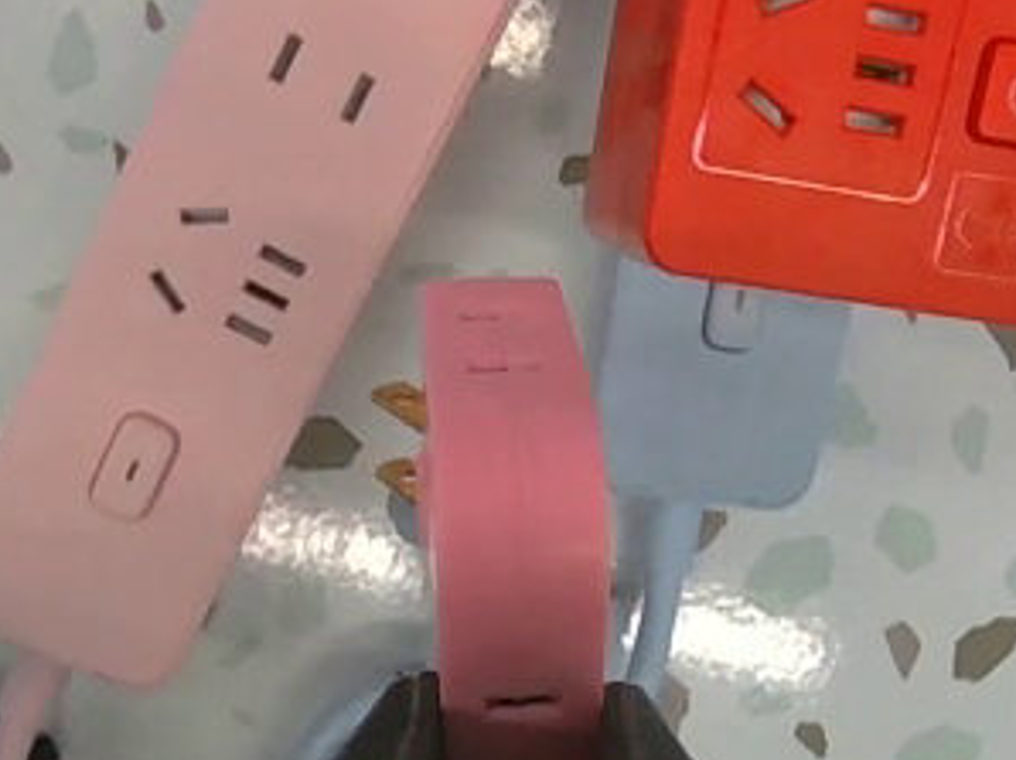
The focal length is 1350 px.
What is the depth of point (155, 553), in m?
0.228
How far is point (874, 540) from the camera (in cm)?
28.6
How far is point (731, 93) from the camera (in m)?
0.170
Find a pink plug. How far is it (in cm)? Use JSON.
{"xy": [516, 519], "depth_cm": 12.4}
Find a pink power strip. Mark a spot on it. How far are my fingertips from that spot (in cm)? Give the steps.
Where the fingertips would meet: at (522, 717), depth ≈ 14.9 cm
Pink power strip: at (298, 161), depth ≈ 21.6 cm
Ahead = object depth - fingertip depth = 21.6 - 14.9 = 6.7 cm
Right of the fingertips ≈ -3.7 cm
Down from the fingertips ≈ -8.1 cm
Straight-line distance = sqrt(ahead^2 + right^2 + down^2) = sqrt(6.7^2 + (-3.7)^2 + (-8.1)^2) = 11.1 cm
